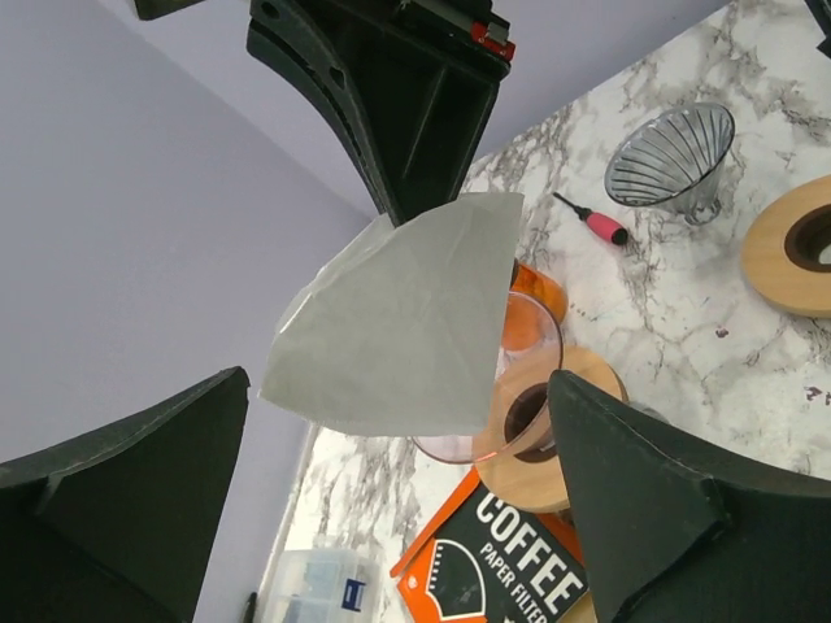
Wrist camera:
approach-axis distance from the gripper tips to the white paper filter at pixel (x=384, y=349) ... 1.4 in
